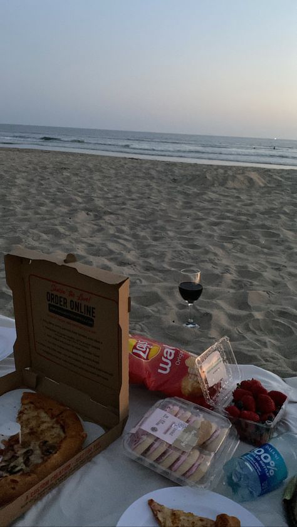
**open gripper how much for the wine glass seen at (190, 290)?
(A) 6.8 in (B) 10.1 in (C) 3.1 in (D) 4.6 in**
C

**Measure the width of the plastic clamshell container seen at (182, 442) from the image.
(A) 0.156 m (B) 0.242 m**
A

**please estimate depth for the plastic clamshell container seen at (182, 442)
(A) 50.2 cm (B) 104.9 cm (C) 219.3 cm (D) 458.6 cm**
B

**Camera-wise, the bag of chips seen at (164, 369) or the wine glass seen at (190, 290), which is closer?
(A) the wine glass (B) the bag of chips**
B

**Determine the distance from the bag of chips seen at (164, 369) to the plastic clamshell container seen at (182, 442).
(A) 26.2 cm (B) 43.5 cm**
A

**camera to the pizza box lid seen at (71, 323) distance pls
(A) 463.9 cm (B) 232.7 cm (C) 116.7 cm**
C

